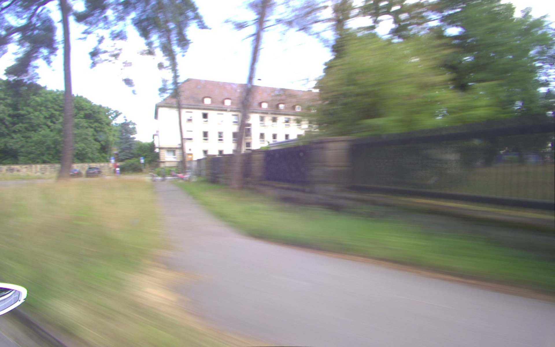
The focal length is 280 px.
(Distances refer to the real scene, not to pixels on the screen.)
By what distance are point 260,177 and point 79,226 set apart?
896 centimetres

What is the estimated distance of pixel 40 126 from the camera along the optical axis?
60.9 metres

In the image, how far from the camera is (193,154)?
5477 centimetres

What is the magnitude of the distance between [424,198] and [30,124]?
78.0 metres

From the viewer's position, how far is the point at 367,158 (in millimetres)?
6762

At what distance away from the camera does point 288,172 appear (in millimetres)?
10670

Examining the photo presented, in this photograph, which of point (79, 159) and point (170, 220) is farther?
point (79, 159)

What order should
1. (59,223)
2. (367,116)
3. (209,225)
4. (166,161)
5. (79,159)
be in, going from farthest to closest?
1. (79,159)
2. (166,161)
3. (367,116)
4. (209,225)
5. (59,223)

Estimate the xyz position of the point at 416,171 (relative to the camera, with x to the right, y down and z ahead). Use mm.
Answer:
(2704, -133, 5543)

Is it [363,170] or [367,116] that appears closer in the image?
[363,170]

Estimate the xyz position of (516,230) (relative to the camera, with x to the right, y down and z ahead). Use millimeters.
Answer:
(3234, 675, 3847)

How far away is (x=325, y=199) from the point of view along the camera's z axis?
26.2 feet

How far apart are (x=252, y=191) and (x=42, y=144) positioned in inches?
2449

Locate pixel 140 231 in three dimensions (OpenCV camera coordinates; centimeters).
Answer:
(-225, 82, 462)

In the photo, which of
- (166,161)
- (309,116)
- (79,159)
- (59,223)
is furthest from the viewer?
(79,159)

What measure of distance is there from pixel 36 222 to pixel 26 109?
7531 cm

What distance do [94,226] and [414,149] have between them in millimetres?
5660

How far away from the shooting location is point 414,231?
476cm

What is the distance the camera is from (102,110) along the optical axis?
255 ft

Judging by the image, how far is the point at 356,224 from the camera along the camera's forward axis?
5458mm

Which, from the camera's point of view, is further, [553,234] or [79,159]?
[79,159]

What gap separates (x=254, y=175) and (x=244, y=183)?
172 centimetres

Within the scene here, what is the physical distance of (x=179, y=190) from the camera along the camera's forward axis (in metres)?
15.8
